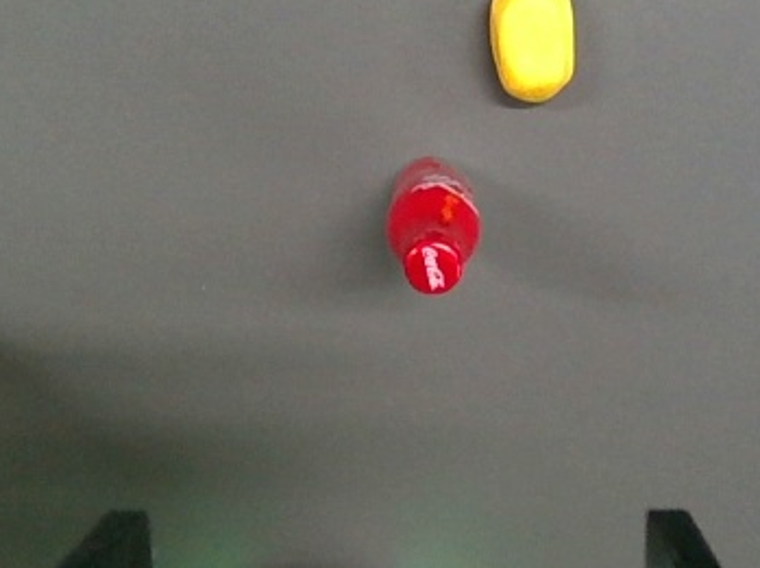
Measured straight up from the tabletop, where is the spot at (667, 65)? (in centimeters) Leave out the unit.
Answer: 0.0
